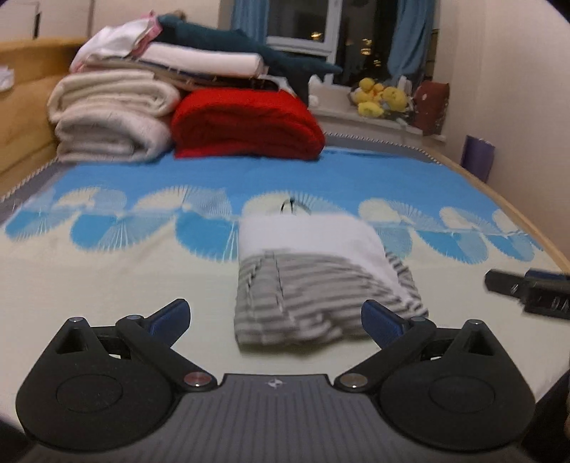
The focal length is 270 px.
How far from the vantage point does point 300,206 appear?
2.258 ft

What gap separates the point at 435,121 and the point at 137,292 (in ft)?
5.766

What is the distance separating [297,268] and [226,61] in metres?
0.877

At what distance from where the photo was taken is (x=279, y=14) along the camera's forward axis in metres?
1.600

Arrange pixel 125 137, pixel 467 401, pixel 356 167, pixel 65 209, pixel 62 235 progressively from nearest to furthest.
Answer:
pixel 467 401 < pixel 62 235 < pixel 65 209 < pixel 125 137 < pixel 356 167

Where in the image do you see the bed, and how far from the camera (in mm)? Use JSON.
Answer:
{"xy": [106, 270], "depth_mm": 423}

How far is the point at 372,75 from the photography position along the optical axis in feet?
6.233

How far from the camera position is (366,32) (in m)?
1.704

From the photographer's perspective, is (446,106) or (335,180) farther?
(446,106)

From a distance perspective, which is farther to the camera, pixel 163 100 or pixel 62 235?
pixel 163 100

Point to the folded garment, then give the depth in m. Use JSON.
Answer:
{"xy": [314, 281], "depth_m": 0.365}

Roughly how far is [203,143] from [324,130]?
2.552ft

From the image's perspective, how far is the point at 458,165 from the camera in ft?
3.836

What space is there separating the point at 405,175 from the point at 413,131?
64.3cm

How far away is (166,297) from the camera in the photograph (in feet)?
1.297

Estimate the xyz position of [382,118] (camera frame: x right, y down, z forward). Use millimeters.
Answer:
(631, -746, 1426)

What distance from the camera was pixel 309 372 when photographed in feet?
1.035

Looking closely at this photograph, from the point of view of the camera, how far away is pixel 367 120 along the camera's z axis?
1.386 m

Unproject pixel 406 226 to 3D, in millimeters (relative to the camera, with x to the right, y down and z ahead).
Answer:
(344, -35, 661)
